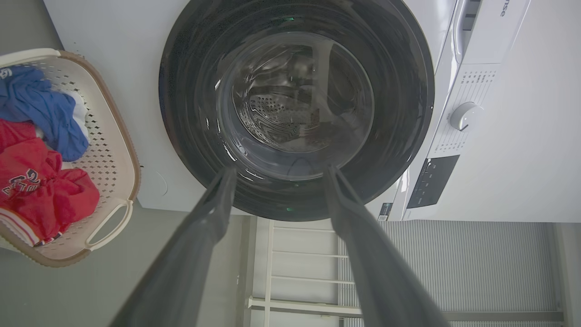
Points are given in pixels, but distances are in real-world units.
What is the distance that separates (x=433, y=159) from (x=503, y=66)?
8.41 inches

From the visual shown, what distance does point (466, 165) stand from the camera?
1.712 feet

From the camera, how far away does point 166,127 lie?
0.43 meters

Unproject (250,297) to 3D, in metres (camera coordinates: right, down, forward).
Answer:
(-0.356, 1.309, 2.055)

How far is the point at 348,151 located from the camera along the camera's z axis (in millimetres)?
472

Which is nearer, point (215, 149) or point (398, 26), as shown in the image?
point (398, 26)

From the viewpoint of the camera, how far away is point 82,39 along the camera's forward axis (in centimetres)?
40.2

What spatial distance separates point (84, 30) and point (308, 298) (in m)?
2.28

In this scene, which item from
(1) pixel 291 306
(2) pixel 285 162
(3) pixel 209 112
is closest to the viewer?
(3) pixel 209 112

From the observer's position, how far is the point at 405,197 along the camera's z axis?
0.55m

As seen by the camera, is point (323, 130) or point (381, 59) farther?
point (323, 130)

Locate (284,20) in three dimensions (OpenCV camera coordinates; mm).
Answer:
(-7, -220, 352)

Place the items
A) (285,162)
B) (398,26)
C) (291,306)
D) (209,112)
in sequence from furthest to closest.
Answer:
(291,306), (285,162), (209,112), (398,26)

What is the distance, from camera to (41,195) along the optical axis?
0.32 meters

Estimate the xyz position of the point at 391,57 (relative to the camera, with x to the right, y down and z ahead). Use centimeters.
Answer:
(16.4, -16.0, 34.9)

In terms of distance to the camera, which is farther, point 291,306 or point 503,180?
point 291,306

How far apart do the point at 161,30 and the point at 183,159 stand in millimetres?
242

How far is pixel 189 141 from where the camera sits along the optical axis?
44.4 centimetres

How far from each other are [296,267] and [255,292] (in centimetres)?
45.6

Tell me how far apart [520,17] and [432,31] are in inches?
6.27

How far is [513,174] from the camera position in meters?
0.55

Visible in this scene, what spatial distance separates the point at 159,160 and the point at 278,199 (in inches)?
12.15

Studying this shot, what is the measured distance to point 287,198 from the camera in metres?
0.51
